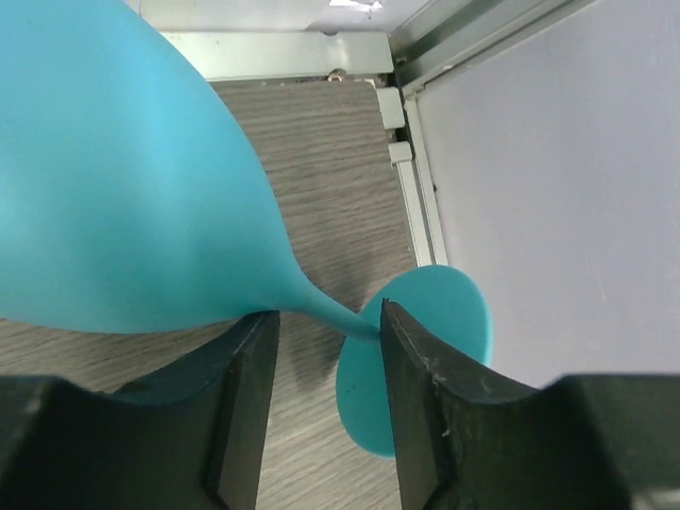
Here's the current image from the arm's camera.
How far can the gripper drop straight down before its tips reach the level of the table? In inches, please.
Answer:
1.3 inches
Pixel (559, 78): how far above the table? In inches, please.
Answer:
2.1 inches
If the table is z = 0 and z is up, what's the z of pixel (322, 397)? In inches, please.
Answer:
0.0 inches
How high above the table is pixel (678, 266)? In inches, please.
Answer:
3.4 inches
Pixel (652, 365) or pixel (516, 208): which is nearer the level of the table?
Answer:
pixel (516, 208)
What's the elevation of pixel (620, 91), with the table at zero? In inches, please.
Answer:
3.0 inches
